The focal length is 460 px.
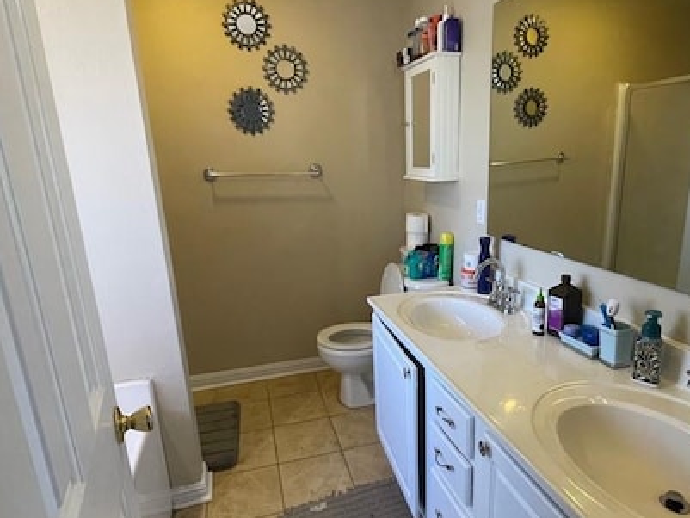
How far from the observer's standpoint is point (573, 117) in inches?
57.3

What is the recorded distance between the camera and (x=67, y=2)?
4.95 feet

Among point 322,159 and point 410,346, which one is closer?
point 410,346

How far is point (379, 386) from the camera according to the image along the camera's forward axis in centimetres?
195

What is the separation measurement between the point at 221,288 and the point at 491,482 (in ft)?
6.91

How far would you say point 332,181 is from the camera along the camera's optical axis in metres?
2.84

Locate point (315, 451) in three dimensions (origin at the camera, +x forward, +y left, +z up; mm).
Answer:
(2214, 134, -944)

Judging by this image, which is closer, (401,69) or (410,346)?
(410,346)

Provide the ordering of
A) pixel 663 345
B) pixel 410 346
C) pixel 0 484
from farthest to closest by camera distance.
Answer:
pixel 410 346
pixel 663 345
pixel 0 484

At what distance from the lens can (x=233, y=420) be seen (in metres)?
2.49

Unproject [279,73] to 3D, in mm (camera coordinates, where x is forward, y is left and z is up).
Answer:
(2637, 348, 1019)

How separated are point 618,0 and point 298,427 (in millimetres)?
2221

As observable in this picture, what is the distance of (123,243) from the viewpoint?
5.55 ft

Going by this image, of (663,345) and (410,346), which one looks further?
(410,346)

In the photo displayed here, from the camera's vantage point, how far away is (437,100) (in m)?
2.06

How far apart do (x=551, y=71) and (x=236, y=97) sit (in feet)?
5.55

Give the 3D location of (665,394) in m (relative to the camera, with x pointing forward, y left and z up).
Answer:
(1.06, -0.78, -0.33)

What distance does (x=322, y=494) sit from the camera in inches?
75.7

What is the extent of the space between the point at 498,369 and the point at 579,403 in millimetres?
235

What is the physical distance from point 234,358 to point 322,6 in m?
2.12

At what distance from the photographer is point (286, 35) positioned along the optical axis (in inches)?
102

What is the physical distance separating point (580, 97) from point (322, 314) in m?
2.02

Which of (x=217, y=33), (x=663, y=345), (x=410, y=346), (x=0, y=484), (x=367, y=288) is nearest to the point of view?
(x=0, y=484)
